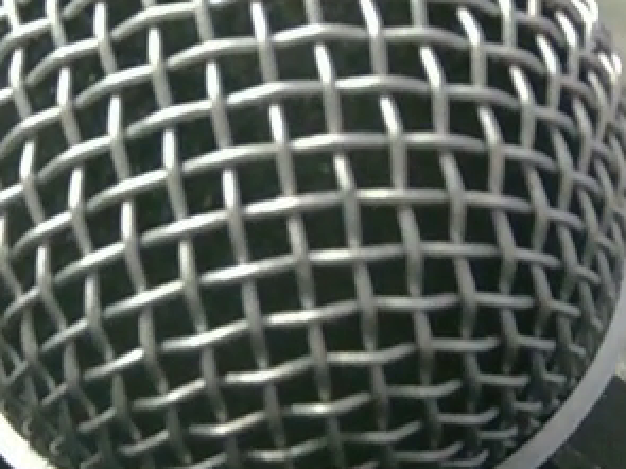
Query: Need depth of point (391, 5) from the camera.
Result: 5.6 centimetres
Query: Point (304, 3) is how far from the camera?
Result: 5.6 centimetres
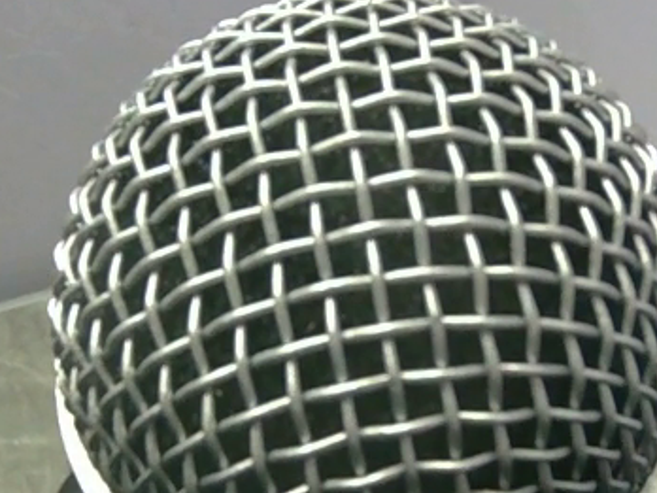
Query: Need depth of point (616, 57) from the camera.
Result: 53.1 centimetres
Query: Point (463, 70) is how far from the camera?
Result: 6.1 centimetres
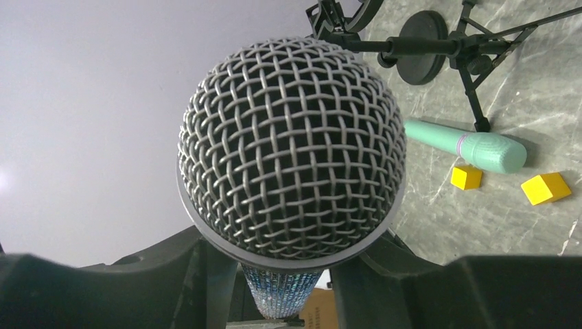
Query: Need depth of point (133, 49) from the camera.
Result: 61.7 centimetres
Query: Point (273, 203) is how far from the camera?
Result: 6.0 centimetres
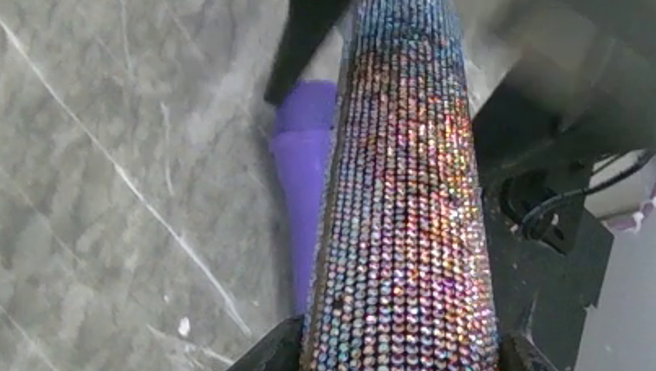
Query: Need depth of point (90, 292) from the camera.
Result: 32.3 centimetres
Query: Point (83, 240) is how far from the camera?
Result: 32.8 centimetres
